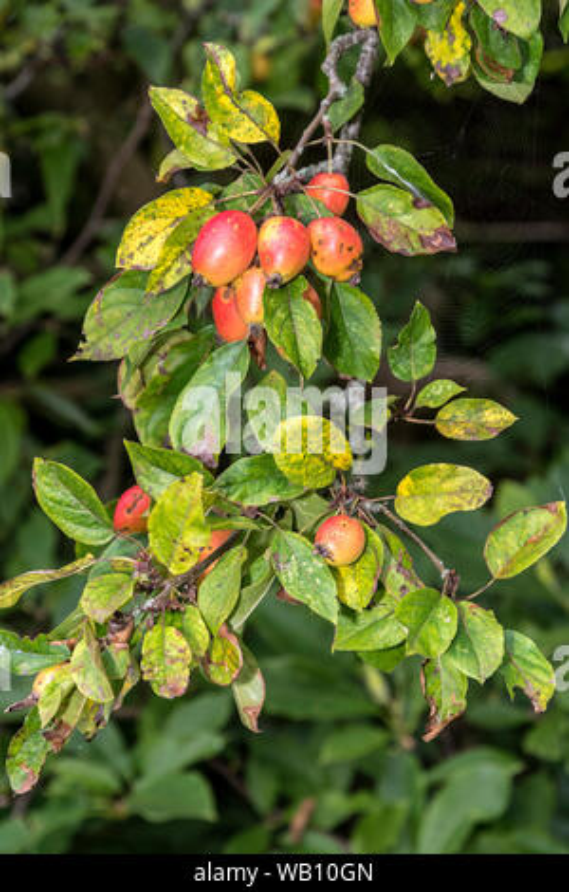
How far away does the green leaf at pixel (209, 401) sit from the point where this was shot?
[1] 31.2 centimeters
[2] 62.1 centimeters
2
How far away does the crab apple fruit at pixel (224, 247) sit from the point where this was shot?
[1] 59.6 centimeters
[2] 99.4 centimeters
1
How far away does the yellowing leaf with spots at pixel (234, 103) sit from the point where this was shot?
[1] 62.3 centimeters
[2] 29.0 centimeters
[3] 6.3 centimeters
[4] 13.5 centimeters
1
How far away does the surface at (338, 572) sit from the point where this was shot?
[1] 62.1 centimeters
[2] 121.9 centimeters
1
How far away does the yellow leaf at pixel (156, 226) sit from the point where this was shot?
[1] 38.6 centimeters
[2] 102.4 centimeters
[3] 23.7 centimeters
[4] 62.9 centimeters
4
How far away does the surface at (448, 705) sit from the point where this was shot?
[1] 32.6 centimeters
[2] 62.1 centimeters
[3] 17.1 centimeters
2
